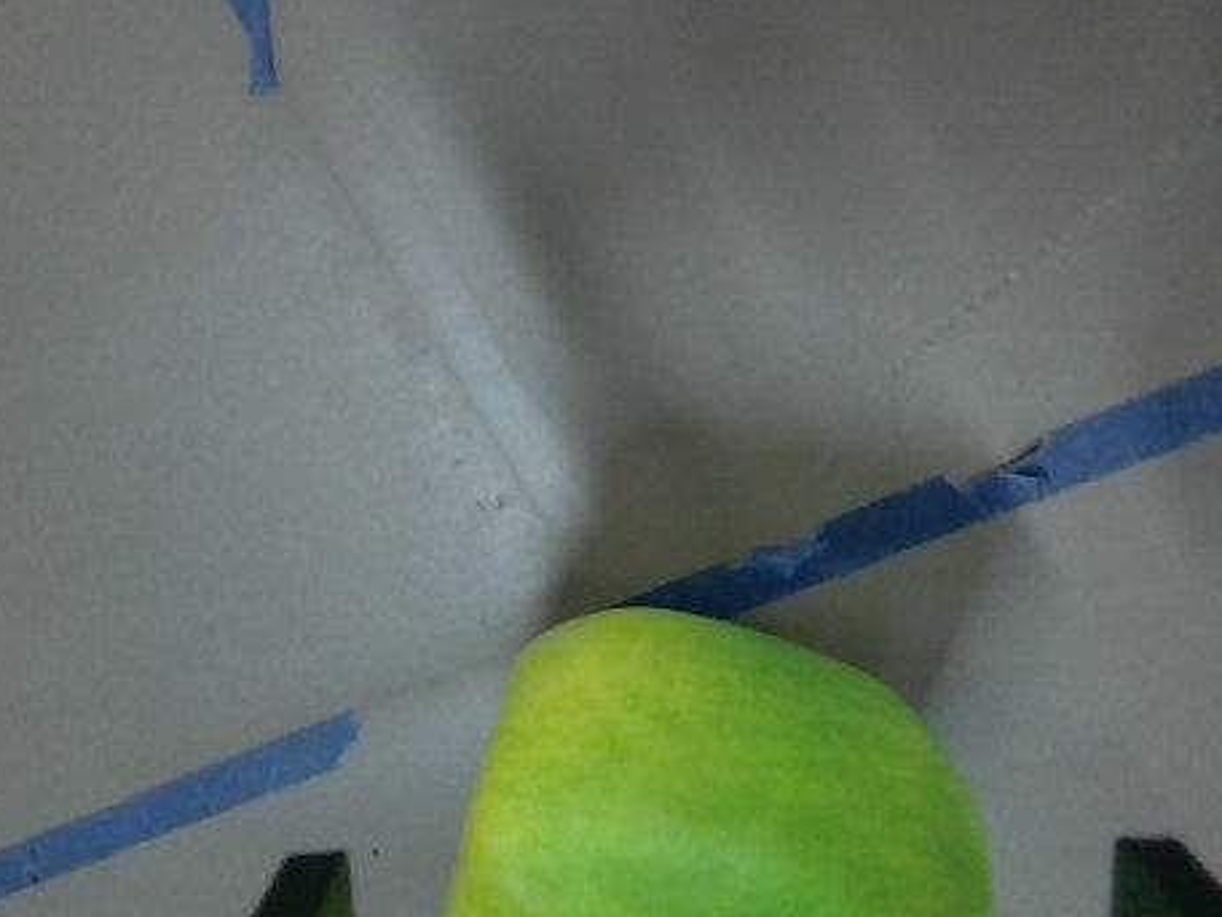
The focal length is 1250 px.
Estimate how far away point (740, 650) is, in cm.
17.0
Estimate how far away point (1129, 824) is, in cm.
20.8
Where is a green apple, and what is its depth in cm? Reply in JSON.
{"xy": [724, 867], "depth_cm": 14.8}
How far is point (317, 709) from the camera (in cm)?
21.8
